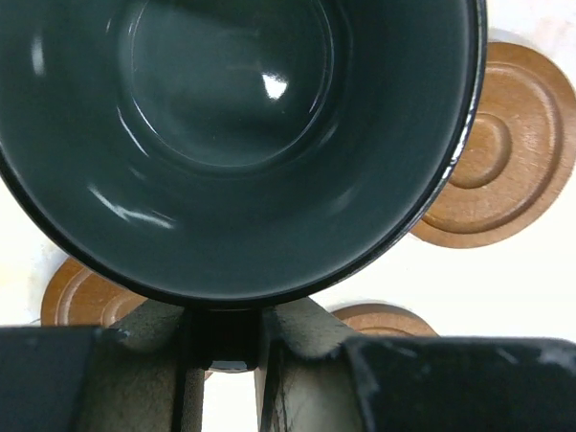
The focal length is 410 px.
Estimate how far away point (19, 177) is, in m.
0.077
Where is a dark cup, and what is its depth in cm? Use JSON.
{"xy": [225, 113], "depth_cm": 12.2}
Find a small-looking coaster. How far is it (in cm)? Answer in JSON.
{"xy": [518, 158], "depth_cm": 22.3}
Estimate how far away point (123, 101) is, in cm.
11.8
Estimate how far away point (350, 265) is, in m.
0.082
